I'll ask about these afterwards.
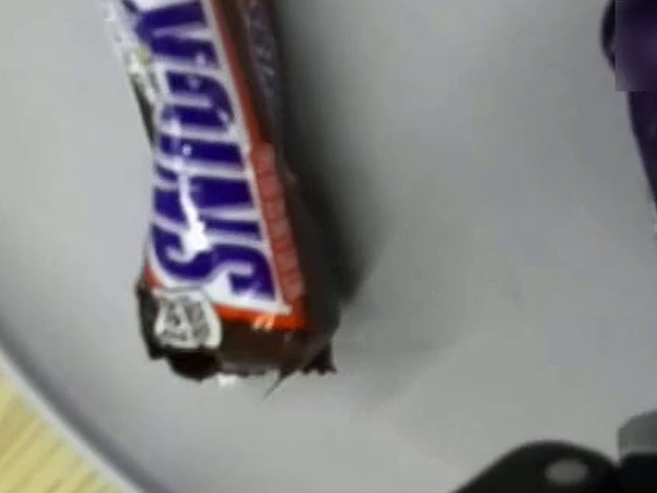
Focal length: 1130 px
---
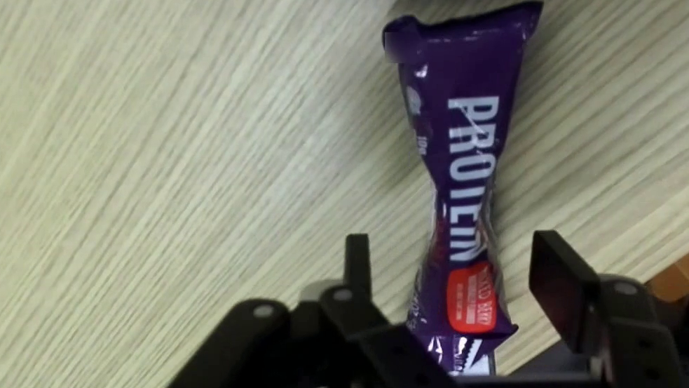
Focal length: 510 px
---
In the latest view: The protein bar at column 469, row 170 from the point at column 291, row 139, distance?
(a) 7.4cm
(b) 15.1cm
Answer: (a)
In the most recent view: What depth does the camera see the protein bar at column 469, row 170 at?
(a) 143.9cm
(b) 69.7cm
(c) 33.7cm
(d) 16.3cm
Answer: (d)
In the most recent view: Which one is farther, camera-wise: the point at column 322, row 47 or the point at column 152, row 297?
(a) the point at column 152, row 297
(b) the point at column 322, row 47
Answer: (a)
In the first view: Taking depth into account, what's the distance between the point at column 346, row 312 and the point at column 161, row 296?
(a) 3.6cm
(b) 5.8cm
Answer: (a)
